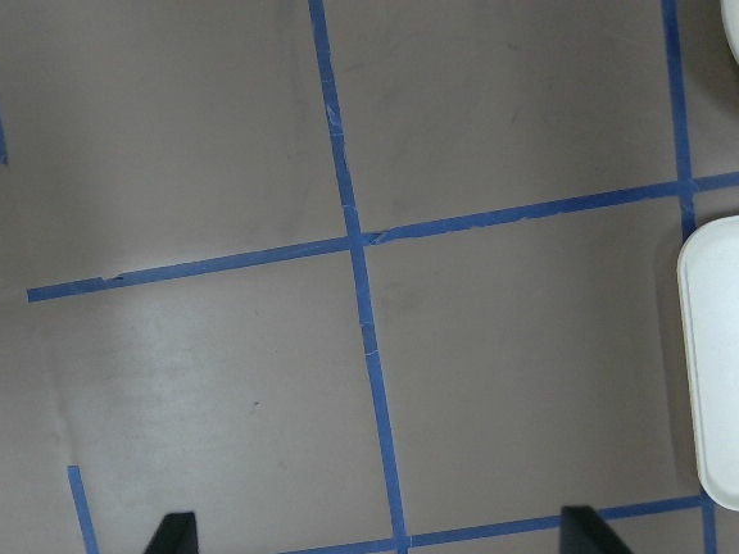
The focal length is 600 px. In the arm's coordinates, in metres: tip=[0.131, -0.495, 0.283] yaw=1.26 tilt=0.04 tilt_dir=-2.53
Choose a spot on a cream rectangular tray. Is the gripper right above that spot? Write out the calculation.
Cream rectangular tray: pixel (713, 372)
Where the gripper would land: (361, 354)
Offset right in the image ≈ 0.260 m
Offset up in the image ≈ -0.017 m
Image right, in the arm's axes = (cos(yaw), sin(yaw)) = (cos(1.26), sin(1.26)) = (0.306, 0.952)
Image up, in the arm's axes = (-sin(yaw), cos(yaw)) = (-0.952, 0.306)
Move = offset right * image right + offset up * image up = 0.260 * (0.306, 0.952) + (-0.017) * (-0.952, 0.306) = (0.096, 0.242) m
Goal = tip + move = (0.131, -0.495) + (0.096, 0.242) = (0.227, -0.253) m
Length of the move = sqrt(0.096^2 + 0.242^2) = 0.260 m
Lined up (within 0.02 m)? 0.260 >= 0.02, so no
